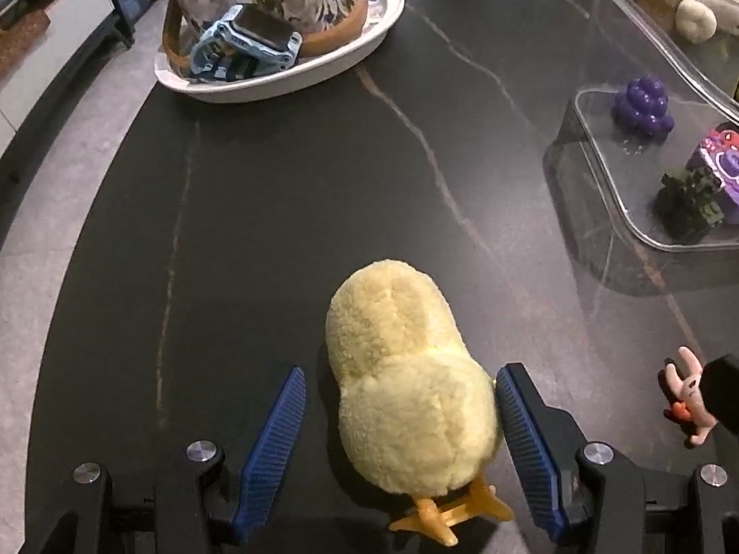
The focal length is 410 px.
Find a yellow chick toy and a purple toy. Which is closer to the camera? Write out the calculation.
Yellow chick toy: pixel (417, 411), depth ≈ 10.1 cm
Purple toy: pixel (640, 107), depth ≈ 21.3 cm
Comparison: 10.1 < 21.3
Closer: yellow chick toy
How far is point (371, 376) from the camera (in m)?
0.114
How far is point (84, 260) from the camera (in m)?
0.200
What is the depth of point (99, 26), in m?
0.972
